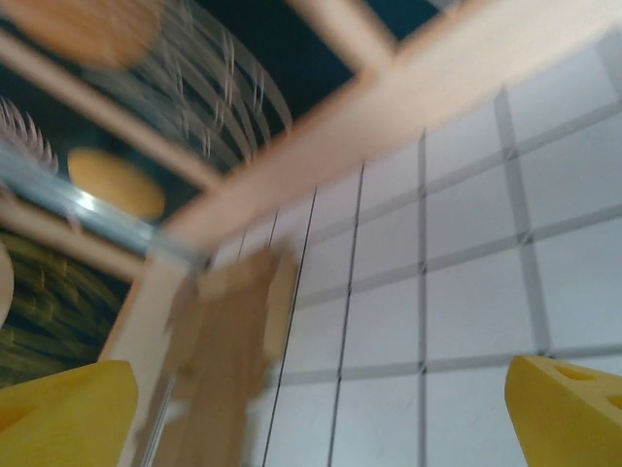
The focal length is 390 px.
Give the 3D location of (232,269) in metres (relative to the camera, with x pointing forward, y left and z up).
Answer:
(0.697, 0.141, -0.057)

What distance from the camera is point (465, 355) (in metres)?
0.312

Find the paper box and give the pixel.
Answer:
(218, 360)

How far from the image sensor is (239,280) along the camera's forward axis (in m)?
0.676

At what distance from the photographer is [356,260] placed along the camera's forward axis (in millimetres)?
471

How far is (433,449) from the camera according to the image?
0.967 feet

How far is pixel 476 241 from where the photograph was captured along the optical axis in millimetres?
357

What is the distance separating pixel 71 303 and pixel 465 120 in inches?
28.15

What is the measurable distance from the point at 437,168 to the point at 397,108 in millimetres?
92

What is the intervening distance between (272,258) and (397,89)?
0.313m

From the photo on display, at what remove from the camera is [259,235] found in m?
0.703

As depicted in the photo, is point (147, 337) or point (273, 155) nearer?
point (273, 155)

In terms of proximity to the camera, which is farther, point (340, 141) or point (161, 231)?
point (161, 231)

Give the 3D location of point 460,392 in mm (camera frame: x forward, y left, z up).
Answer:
(301, -118, -122)

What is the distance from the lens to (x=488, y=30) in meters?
0.376

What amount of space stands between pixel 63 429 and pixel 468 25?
1.445 ft

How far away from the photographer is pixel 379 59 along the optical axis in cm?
42.0
